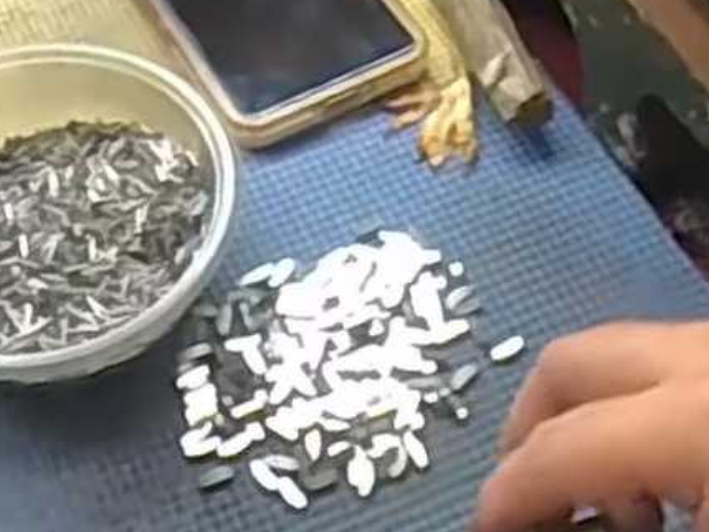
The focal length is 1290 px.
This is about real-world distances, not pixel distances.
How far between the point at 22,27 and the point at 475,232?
18.4 centimetres

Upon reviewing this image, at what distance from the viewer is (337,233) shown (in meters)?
0.410

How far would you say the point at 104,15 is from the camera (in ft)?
1.522

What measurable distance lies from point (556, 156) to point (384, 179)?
0.190 feet

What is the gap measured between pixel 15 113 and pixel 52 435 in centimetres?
11.1

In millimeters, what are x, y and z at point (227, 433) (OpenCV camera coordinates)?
(-36, 48, 367)

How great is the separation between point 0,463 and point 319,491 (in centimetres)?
9.2

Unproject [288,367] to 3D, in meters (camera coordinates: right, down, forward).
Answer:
(-0.019, 0.030, 0.379)

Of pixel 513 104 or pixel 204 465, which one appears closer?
pixel 204 465

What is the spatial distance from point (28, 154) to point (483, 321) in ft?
0.498

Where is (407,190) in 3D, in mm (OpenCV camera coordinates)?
(17, -24, 420)

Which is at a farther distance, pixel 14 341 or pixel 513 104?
pixel 513 104

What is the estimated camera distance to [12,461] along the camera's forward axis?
365 mm

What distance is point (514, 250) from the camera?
0.409 meters

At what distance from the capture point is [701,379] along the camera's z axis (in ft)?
0.895

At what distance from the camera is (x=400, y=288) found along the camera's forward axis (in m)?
0.395

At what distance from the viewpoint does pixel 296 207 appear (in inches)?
16.35

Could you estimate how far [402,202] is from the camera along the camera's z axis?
0.417 meters

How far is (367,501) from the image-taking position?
35.9 cm

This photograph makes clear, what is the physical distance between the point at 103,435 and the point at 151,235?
5.9 cm

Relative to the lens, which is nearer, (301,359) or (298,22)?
(301,359)
